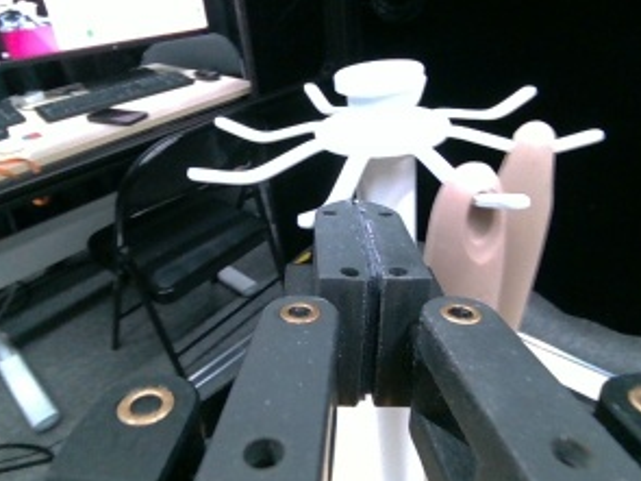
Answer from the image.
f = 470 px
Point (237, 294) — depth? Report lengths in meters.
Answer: It's 1.761 meters away.
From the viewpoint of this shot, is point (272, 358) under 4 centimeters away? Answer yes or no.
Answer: No
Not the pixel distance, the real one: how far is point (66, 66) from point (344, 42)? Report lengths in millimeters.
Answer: Around 901 millimeters.
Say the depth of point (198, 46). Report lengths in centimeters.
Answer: Roughly 174.7 centimeters from the viewpoint.
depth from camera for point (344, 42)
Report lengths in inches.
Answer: Around 55.2 inches.
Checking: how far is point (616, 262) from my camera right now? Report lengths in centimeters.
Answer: 125.3 centimeters or so.
